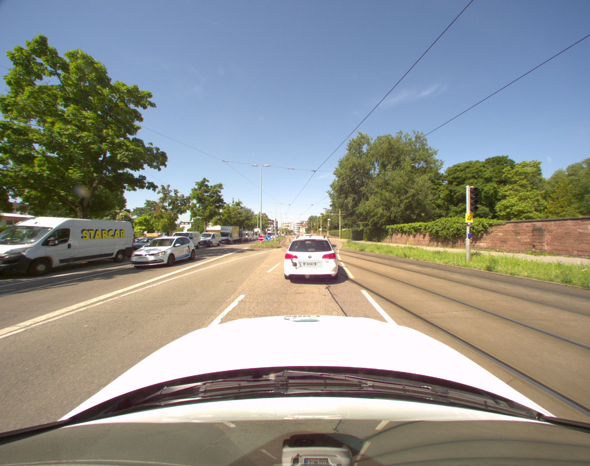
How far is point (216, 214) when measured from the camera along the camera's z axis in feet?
112

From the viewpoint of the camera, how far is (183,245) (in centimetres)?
1200

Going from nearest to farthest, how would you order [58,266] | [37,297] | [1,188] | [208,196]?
[37,297] < [58,266] < [1,188] < [208,196]

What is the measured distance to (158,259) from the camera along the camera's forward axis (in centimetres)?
1064

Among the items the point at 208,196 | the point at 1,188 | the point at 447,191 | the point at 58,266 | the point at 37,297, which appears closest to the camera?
the point at 37,297

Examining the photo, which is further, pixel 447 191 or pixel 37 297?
pixel 447 191

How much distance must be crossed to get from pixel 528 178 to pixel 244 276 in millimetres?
78432

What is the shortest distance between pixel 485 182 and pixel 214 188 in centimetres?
6528

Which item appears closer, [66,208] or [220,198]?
[66,208]

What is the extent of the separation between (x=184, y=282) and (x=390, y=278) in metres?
6.51

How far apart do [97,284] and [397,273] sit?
9.85 meters

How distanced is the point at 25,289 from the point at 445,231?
81.2 feet

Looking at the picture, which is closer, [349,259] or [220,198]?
[349,259]

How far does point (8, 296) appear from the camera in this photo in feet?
18.8

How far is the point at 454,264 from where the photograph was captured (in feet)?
31.7

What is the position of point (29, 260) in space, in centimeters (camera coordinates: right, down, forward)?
(-1063, 111, 872)

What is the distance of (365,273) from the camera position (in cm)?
799

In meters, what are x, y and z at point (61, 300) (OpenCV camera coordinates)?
(-5.39, 1.55, 5.02)

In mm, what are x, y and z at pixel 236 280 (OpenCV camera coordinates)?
(-2048, 1554, 7171)

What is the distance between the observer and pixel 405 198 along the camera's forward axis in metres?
30.6

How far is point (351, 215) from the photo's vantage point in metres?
41.7

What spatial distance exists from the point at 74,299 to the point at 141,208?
269 ft

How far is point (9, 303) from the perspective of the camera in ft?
16.4
